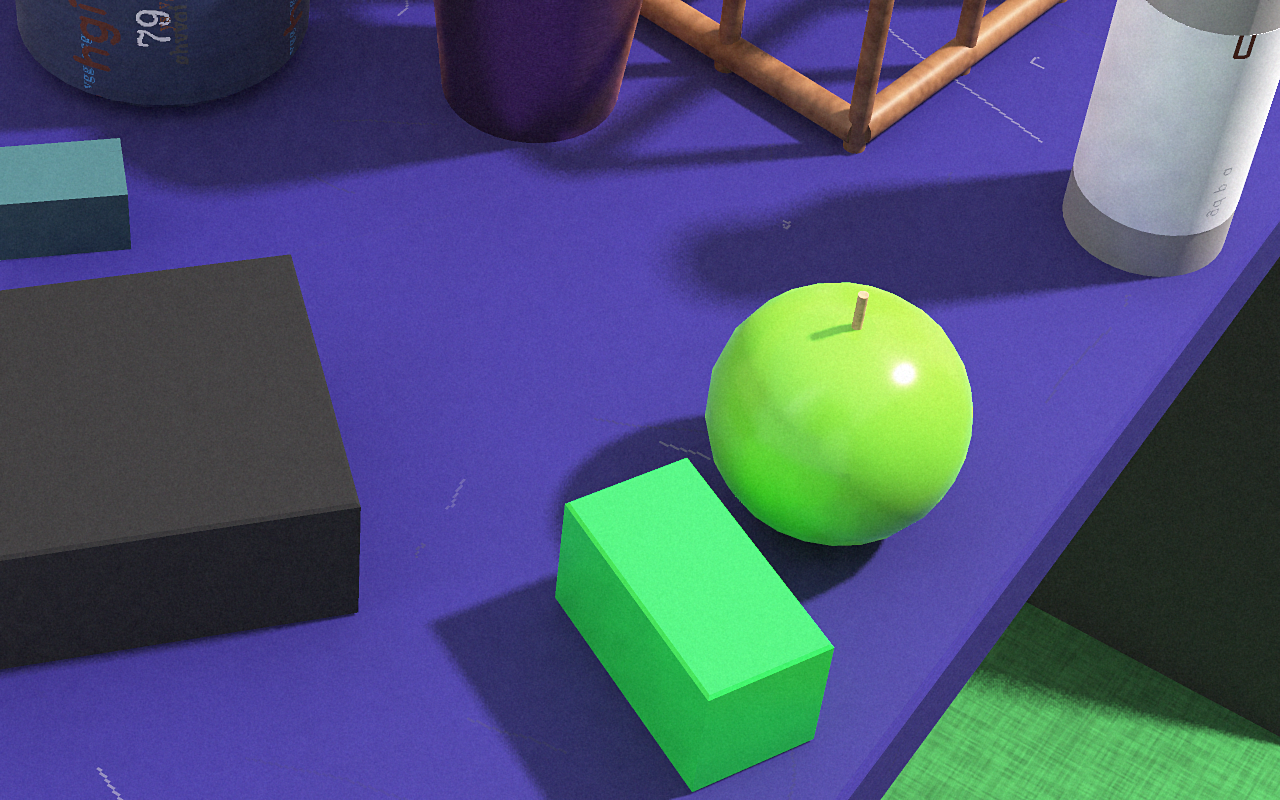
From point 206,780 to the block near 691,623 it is 11 cm.
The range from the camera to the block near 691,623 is 58 cm.
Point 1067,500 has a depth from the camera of 66 cm.
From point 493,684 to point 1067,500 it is 15 cm.
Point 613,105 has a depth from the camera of 75 cm.
